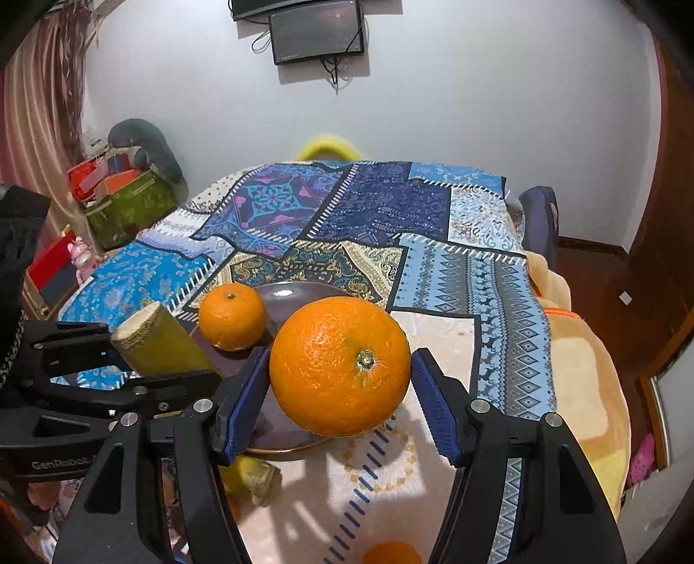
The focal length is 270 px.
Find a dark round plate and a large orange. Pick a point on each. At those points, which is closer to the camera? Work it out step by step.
Dark round plate: at (278, 435), depth: about 17.2 cm
Large orange: at (341, 355), depth: about 9.9 cm
Depths: 9.9 < 17.2
Closer: large orange
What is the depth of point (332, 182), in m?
0.500
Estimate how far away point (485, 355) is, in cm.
21.4
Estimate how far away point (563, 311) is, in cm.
23.3
